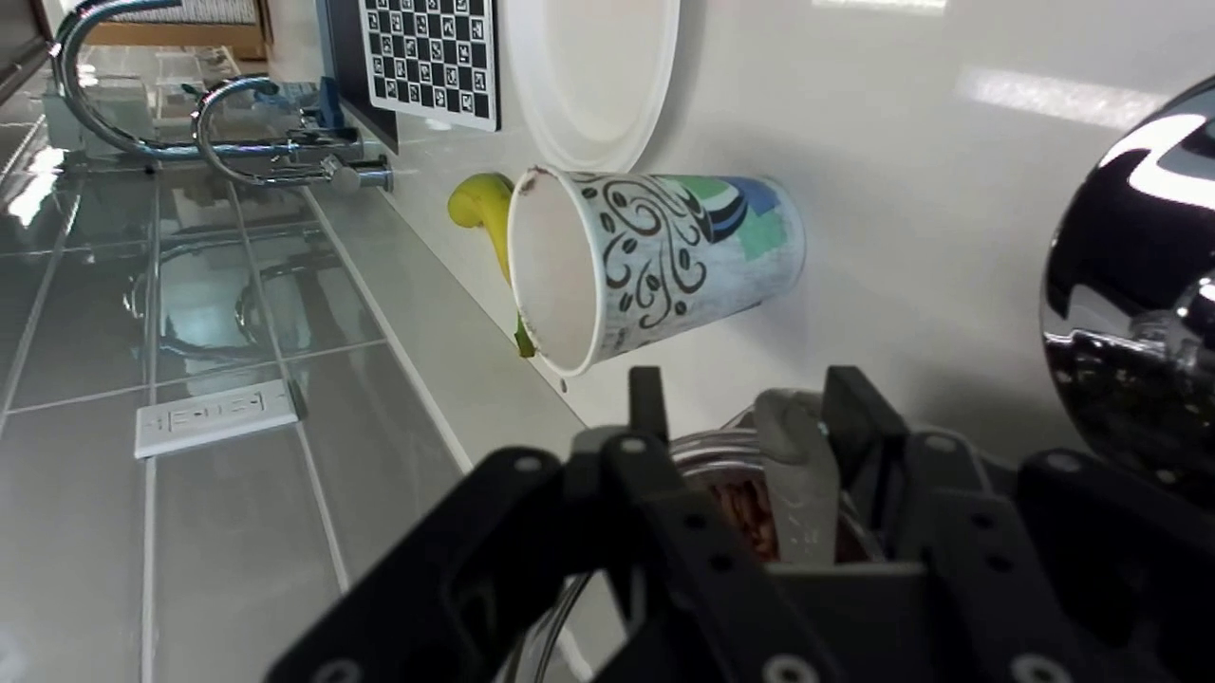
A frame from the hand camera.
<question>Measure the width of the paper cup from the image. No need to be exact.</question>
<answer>68 mm wide.</answer>
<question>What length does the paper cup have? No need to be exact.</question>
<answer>About 125 mm.</answer>
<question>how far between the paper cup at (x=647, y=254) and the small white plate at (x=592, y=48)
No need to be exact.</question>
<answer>The distance is about 239 mm.</answer>
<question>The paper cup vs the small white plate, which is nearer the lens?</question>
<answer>Going with the paper cup.</answer>
